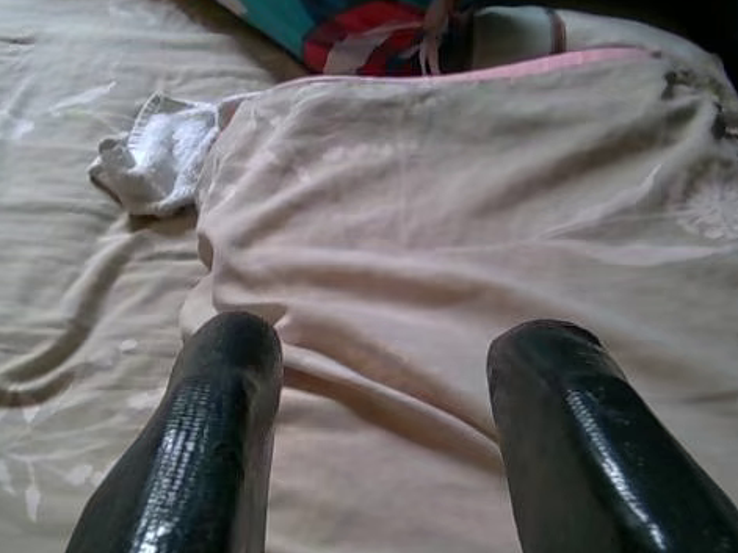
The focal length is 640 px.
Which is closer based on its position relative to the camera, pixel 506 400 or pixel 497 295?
pixel 506 400

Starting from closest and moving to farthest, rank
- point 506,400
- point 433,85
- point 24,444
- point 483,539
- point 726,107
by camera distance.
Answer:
point 506,400 < point 483,539 < point 24,444 < point 433,85 < point 726,107

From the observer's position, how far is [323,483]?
26.8 cm

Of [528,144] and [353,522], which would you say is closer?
[353,522]

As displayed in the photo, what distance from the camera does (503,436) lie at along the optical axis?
0.101m

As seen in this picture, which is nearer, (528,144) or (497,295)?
(497,295)

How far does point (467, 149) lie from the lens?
43.6 centimetres

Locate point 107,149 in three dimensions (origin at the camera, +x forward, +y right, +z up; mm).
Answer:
(562, -233, 113)

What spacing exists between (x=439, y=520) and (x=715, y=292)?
197 mm

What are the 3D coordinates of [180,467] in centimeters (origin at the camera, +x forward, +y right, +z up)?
(6.0, -1.8, -1.9)

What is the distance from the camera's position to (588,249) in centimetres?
36.6

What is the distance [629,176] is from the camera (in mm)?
406

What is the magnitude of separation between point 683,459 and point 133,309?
46.0cm

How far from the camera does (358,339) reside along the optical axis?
1.016 ft

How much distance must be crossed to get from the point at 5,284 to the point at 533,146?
0.404 metres

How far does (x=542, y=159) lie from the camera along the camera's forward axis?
423 mm

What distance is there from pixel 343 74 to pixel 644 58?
0.281 meters

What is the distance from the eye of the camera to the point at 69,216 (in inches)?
21.03

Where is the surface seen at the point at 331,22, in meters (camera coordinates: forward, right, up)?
(0.610, -0.035, 0.238)

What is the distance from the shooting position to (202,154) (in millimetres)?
565

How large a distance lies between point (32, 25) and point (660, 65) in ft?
2.219

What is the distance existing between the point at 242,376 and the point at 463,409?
0.217 m

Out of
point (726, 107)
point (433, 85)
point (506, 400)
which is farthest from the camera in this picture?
point (726, 107)
